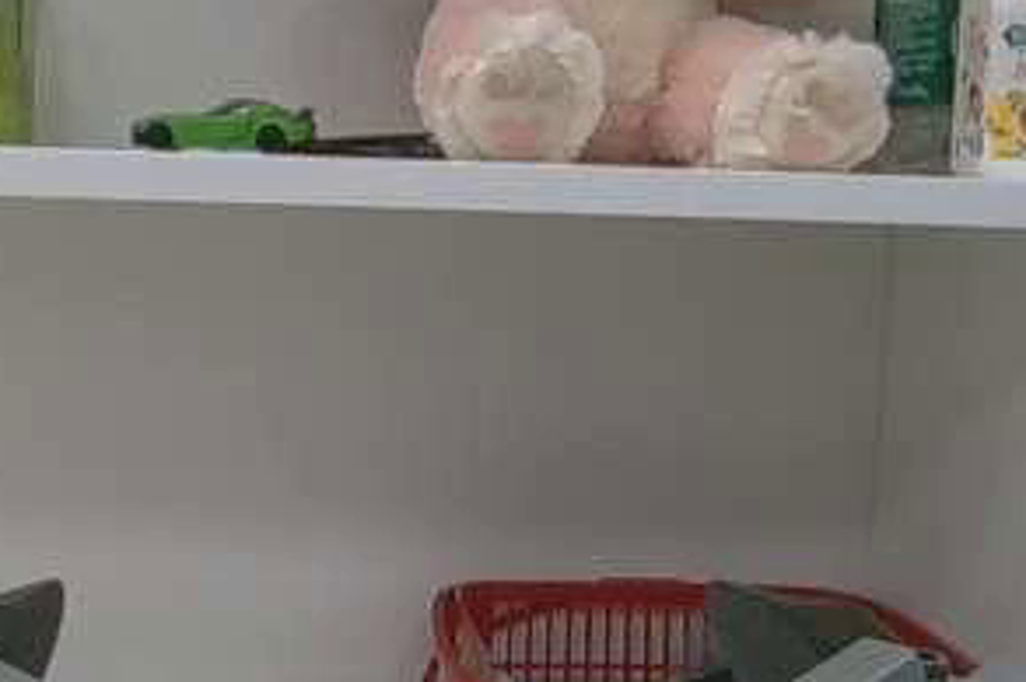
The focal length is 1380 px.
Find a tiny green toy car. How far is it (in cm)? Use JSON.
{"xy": [246, 124], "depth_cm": 56.2}
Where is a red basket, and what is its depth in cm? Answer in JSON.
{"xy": [534, 655], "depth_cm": 75.7}
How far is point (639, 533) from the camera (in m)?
0.770
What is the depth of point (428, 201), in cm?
50.7
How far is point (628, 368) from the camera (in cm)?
76.0
